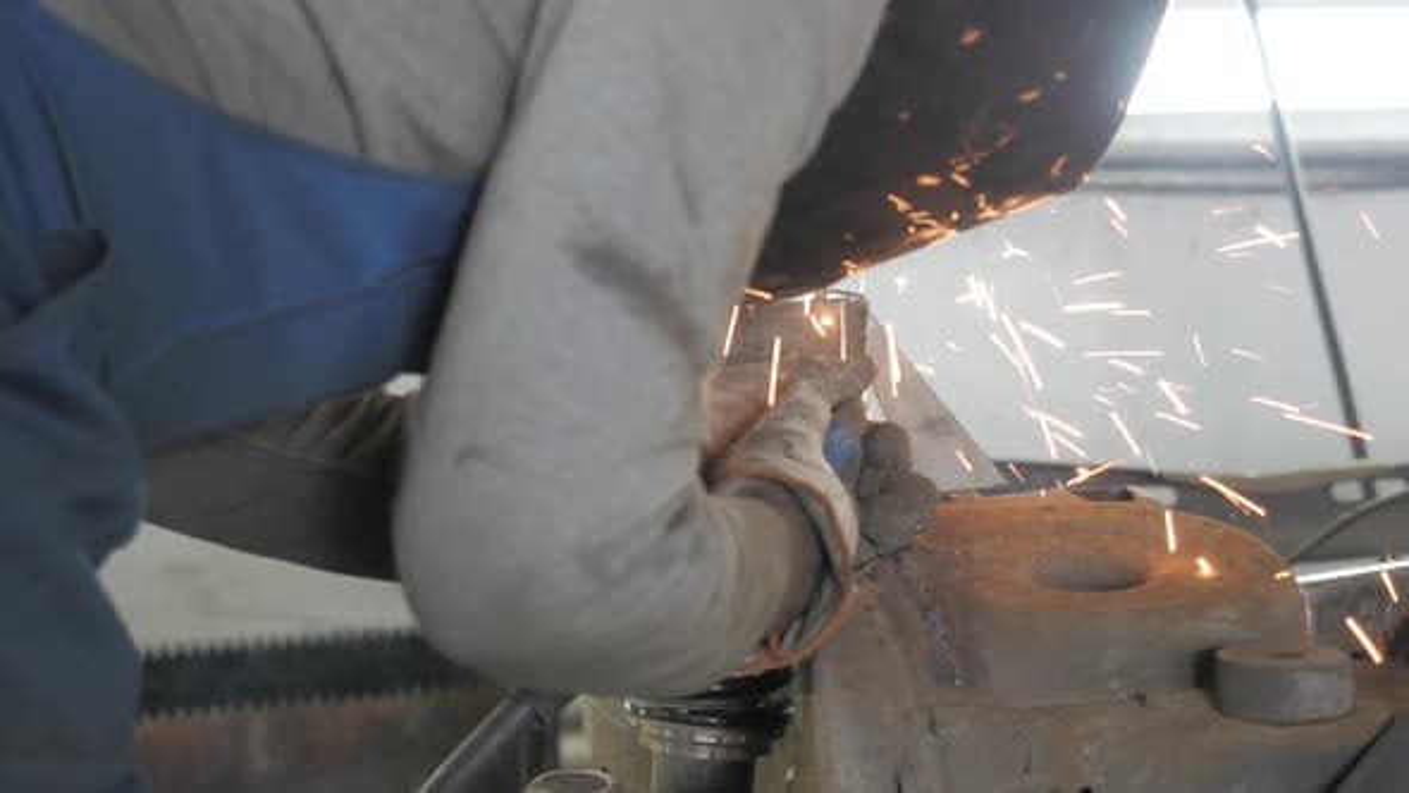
Which one is closer to the lens, the saw blade or the work glove seen at (817, 476), in this image?
Answer:
the work glove
How long does the bolt hole in metal seen at (1087, 572) measure from end to end?
Answer:
approx. 0.07 metres
will need to grip the work glove seen at (817, 476), how wide is it
Answer:
approx. 0.13 metres
Give your best guess for how wide the saw blade is.
Answer:
approx. 0.06 metres
For this image, determine the depth of the bolt hole in metal seen at (1087, 572).
Answer:
approx. 1.44 metres
